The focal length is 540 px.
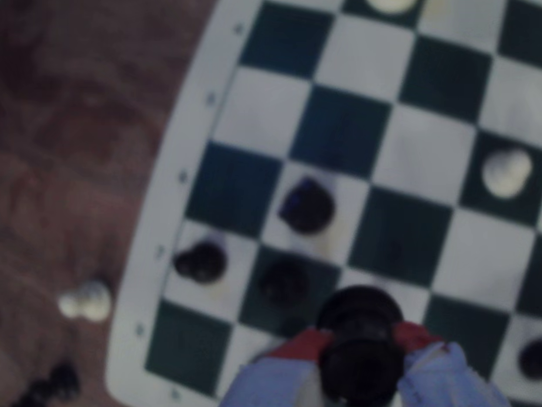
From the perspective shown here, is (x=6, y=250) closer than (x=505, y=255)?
No

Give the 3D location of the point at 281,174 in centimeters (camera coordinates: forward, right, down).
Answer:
(23.2, 0.4, -1.3)

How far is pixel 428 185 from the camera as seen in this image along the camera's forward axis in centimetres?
21.9

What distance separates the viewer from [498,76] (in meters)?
0.22

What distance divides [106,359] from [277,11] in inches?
7.34

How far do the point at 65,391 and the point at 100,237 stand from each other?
0.08 meters

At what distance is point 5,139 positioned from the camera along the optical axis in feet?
0.88

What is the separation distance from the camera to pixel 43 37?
272 mm

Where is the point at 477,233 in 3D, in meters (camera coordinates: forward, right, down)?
(0.212, 0.086, 0.012)

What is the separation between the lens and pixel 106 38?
261 mm

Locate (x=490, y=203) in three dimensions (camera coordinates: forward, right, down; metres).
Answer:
(0.212, 0.092, 0.000)

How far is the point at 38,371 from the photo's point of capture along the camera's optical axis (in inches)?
9.83

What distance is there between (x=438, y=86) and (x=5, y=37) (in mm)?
259

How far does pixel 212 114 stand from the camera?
0.794 feet

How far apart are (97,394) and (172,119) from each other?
14.1cm

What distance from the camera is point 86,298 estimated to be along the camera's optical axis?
225mm

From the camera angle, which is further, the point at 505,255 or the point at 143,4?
the point at 143,4

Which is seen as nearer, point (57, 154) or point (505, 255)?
point (505, 255)

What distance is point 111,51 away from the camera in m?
0.26

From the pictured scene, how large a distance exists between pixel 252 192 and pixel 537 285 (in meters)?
0.13
